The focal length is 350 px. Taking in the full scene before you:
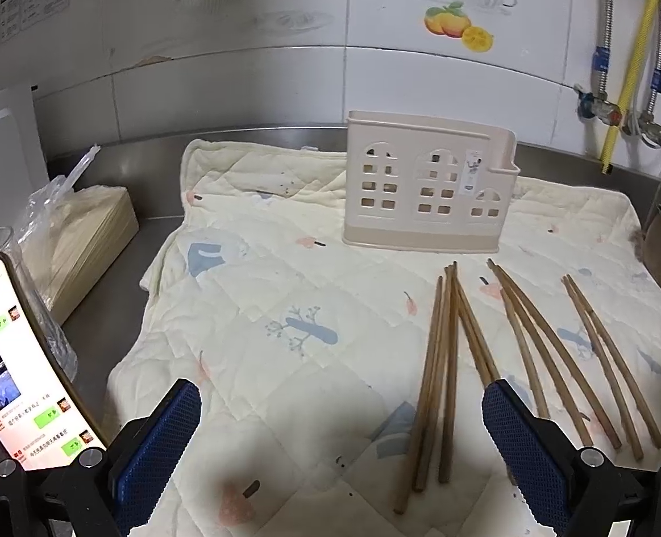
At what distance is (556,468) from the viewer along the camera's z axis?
57 millimetres

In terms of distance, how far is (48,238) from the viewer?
29.5 centimetres

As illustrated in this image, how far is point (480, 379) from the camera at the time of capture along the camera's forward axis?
0.24 metres

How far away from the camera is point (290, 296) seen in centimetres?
31.9

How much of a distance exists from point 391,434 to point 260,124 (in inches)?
15.87

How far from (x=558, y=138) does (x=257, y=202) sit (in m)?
0.47

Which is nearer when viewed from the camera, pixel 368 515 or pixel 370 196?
pixel 368 515

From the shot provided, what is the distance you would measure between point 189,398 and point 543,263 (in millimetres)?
421

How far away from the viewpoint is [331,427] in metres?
0.21

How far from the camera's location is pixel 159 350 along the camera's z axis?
256 millimetres

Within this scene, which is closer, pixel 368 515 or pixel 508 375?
pixel 368 515

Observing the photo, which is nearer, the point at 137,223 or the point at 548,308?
the point at 548,308

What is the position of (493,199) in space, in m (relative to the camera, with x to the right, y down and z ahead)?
(0.179, -0.078, 0.353)

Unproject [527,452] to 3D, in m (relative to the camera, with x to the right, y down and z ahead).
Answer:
(0.051, 0.047, 0.071)

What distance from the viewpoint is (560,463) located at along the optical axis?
2.27 inches

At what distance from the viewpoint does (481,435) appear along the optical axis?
20.3 cm

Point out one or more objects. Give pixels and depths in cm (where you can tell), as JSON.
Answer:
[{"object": "cream quilted cloth", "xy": [282, 287], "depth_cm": 33.1}, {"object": "beige plastic utensil holder", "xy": [427, 190], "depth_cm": 35.0}, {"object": "phone", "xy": [6, 366]}]

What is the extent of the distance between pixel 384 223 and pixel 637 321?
0.33 m
